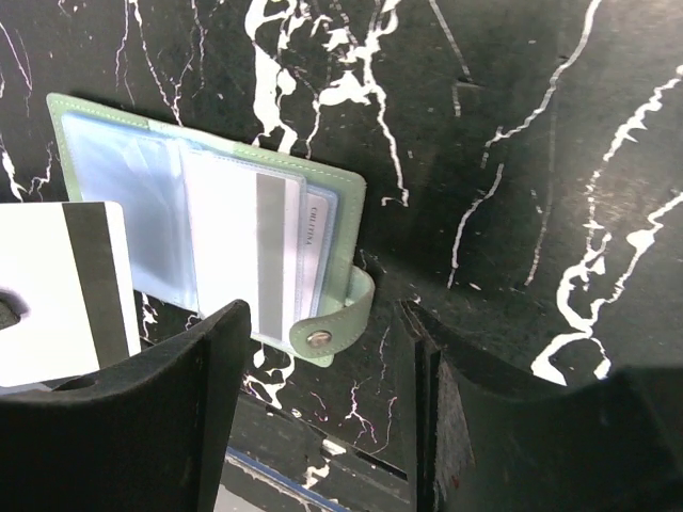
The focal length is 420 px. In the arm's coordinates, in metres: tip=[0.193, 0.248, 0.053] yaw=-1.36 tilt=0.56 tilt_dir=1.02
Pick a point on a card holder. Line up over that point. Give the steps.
Card holder: pixel (147, 152)
Spot straight below the gripper: (358, 259)
Gap right in the image ≈ -0.099 m
Gap up in the image ≈ 0.036 m
Image right, in the arm's axes = (cos(yaw), sin(yaw)) = (cos(-1.36), sin(-1.36)) = (0.209, -0.978)
Image up, in the arm's axes = (-sin(yaw), cos(yaw)) = (0.978, 0.209)
Move = gap right × image right + gap up × image up = -0.099 × (0.209, -0.978) + 0.036 × (0.978, 0.209) = (0.015, 0.104) m
New position = tip + move = (0.193, 0.248) + (0.015, 0.104) = (0.208, 0.352) m
Length of the move = √(0.015² + 0.104²) = 0.105 m
Lined up already (within 0.02 m)? 0.105 ≥ 0.02, so no
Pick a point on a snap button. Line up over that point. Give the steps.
Snap button: pixel (318, 338)
Spot straight below the gripper: (358, 259)
Gap right in the image ≈ -0.003 m
Gap up in the image ≈ -0.019 m
Image right, in the arm's axes = (cos(yaw), sin(yaw)) = (cos(-1.36), sin(-1.36)) = (0.209, -0.978)
Image up, in the arm's axes = (-sin(yaw), cos(yaw)) = (0.978, 0.209)
Move = gap right × image right + gap up × image up = -0.003 × (0.209, -0.978) + (-0.019) × (0.978, 0.209) = (-0.019, -0.001) m
New position = tip + move = (0.193, 0.248) + (-0.019, -0.001) = (0.174, 0.247) m
Length of the move = √((-0.019)² + (-0.001)²) = 0.019 m
Lined up already (within 0.02 m)? 0.019 < 0.02, so yes
